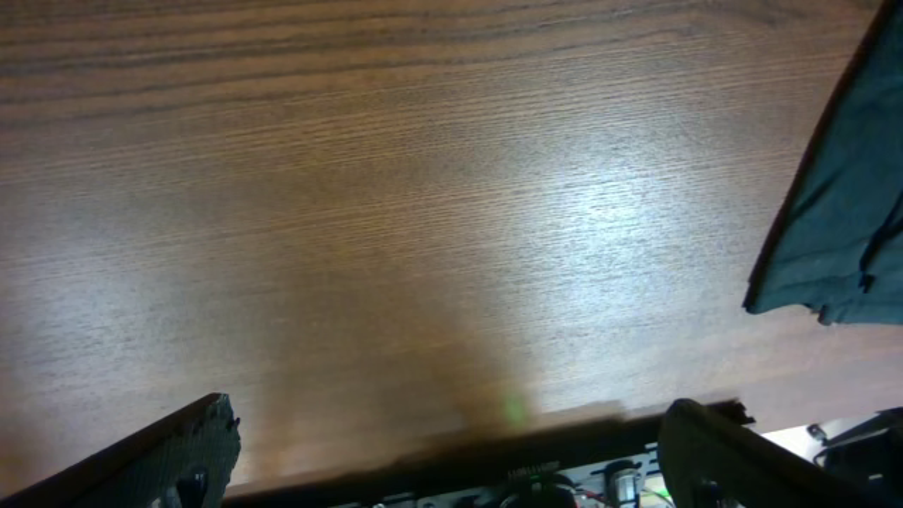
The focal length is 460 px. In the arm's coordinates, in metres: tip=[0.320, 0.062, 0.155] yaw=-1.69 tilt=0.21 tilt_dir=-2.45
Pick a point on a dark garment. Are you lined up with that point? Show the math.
Dark garment: pixel (828, 268)
Going straight down, the gripper lands at: (399, 146)
Gap right in the image ≈ 0.293 m
Gap up in the image ≈ -0.099 m
Image right, in the arm's axes = (cos(yaw), sin(yaw)) = (cos(-1.69), sin(-1.69)) = (-0.119, -0.993)
Image up, in the arm's axes = (-sin(yaw), cos(yaw)) = (0.993, -0.119)
Move = gap right × image right + gap up × image up = 0.293 × (-0.119, -0.993) + (-0.099) × (0.993, -0.119) = (-0.133, -0.279) m
Goal = tip + move = (0.320, 0.062) + (-0.133, -0.279) = (0.187, -0.217) m
Length of the move = √((-0.133)² + (-0.279)²) = 0.309 m
Lined up (within 0.02 m)? 0.309 ≥ 0.02, so no
